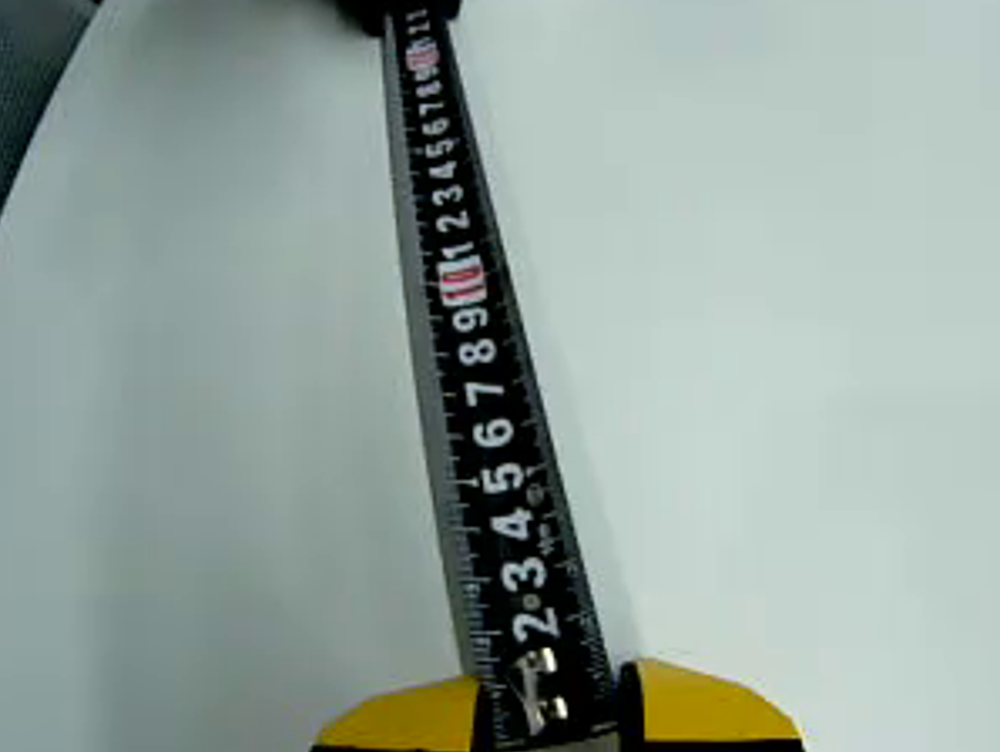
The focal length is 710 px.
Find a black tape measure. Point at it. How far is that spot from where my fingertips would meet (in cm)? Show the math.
Where the fingertips would meet: at (582, 645), depth ~ 12.5 cm
Black tape measure: at (518, 575), depth ~ 12.2 cm
Forward = object depth - fingertip depth = 12.2 - 12.5 = -0.3 cm
Right of the fingertips ~ -1.2 cm
Down from the fingertips ~ -1.6 cm
Distance = sqrt(forward**2 + right**2 + down**2) = sqrt((-0.3)**2 + (-1.2)**2 + (-1.6)**2) = 2.0 cm
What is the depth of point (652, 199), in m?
0.19
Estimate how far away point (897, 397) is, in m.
0.15
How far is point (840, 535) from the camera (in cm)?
13.6
